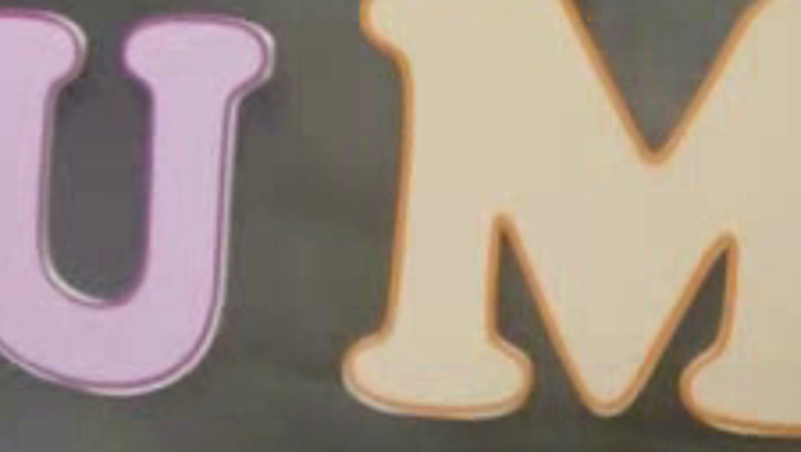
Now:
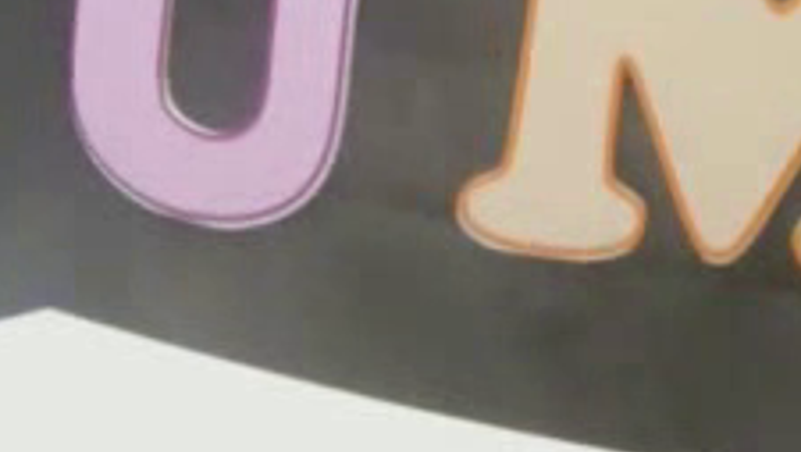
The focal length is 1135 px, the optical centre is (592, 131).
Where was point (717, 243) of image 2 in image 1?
[605, 395]
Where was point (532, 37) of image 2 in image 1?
[407, 199]
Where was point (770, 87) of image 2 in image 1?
[648, 238]
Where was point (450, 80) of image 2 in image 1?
[329, 241]
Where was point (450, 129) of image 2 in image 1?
[331, 291]
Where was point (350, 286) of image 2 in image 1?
out of view
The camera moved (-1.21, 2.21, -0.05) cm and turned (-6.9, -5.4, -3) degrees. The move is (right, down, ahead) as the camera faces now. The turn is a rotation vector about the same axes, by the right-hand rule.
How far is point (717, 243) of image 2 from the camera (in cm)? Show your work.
In image 1: (605, 395)
Lens distortion: too large to triangulate
Depth: about 67.9 cm
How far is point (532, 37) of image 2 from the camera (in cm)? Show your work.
In image 1: (407, 199)
Lens distortion: too large to triangulate
Depth: about 69.8 cm
